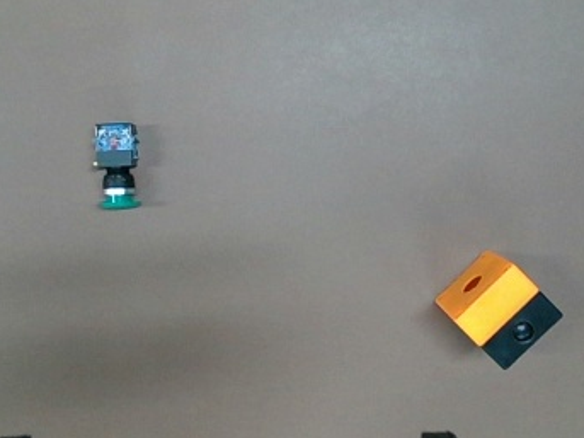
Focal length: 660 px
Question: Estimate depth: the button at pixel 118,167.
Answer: 59.4 centimetres

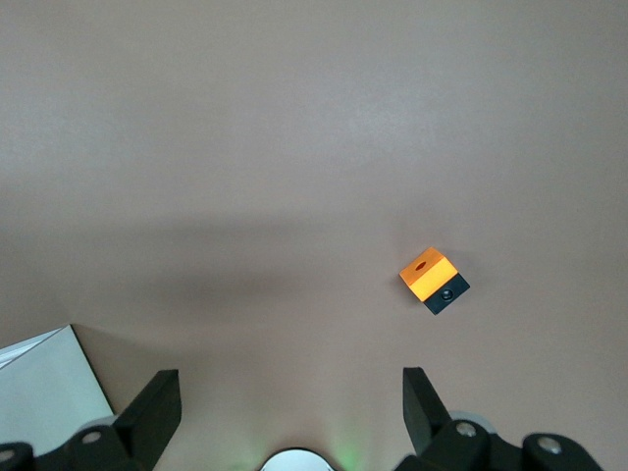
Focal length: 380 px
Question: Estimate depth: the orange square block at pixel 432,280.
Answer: 57.5 centimetres

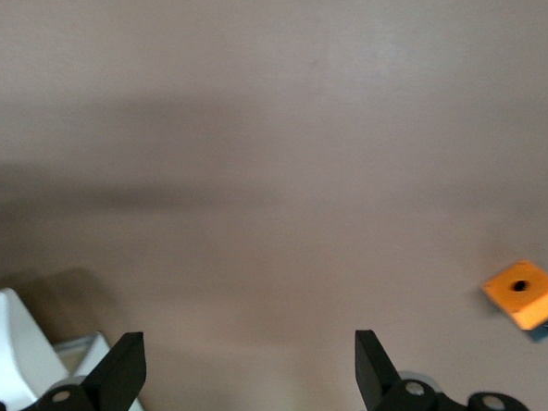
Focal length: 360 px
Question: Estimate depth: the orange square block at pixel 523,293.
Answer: 48.9 centimetres

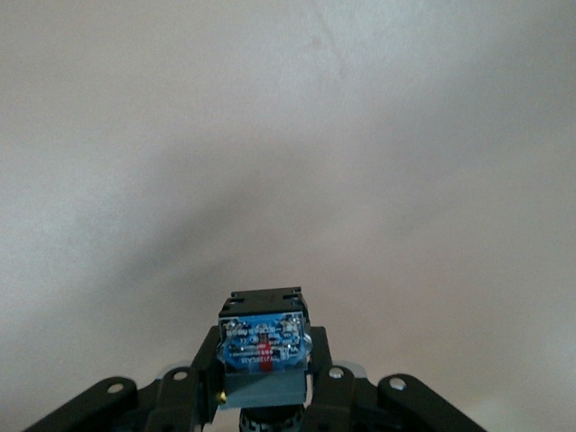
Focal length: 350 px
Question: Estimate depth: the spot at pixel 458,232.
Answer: 32.7 centimetres

